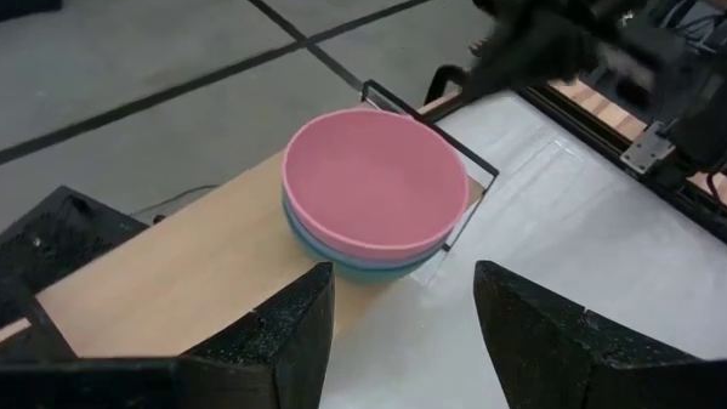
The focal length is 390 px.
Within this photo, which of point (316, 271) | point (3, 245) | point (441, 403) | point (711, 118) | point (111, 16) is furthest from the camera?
point (111, 16)

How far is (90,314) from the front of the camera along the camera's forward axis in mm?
305

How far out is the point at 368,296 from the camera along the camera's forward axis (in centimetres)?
34.9

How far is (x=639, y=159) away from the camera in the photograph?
0.746m

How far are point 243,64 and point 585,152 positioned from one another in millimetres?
1858

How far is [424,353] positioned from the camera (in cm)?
49.6

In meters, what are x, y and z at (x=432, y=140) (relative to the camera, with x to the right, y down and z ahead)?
(0.060, -0.056, 0.342)

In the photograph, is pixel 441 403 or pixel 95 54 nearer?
pixel 441 403

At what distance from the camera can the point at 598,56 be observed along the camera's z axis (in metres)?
0.262

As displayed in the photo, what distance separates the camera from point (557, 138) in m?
0.789

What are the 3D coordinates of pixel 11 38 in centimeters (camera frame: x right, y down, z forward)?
(-174.8, -82.5, 196.9)

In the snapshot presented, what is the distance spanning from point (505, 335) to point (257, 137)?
1837mm

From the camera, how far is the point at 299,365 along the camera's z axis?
7.1 cm

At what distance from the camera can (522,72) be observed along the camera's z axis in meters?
0.271

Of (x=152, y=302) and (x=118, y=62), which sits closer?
(x=152, y=302)

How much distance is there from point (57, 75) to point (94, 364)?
2409 millimetres

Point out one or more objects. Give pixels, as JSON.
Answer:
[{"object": "blue-grey bowl", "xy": [341, 259]}]

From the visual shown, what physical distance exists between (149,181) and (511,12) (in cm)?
162.4
